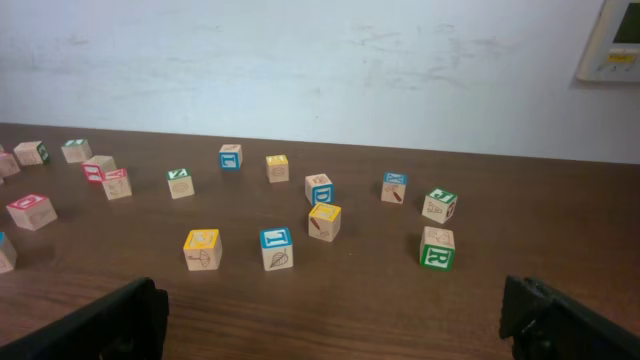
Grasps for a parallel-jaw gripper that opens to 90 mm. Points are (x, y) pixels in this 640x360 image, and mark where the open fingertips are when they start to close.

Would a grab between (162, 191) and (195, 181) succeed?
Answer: Yes

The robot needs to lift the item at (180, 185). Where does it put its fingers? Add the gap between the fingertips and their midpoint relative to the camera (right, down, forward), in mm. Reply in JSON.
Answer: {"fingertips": [[164, 194], [199, 188]], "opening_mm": 47, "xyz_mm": [-191, 18, 460]}

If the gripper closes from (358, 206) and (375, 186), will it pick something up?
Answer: No

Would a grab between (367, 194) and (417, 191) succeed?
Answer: Yes

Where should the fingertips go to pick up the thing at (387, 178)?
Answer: [[374, 191], [411, 195]]

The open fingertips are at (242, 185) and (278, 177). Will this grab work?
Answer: No

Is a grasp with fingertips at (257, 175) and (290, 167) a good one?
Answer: Yes

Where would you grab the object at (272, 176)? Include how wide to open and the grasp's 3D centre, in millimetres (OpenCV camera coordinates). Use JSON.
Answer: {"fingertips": [[263, 166], [291, 183]], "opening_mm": 73, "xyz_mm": [-62, -7, 507]}

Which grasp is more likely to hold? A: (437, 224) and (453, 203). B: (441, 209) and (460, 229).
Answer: A

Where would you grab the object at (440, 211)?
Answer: [[419, 203], [458, 218]]

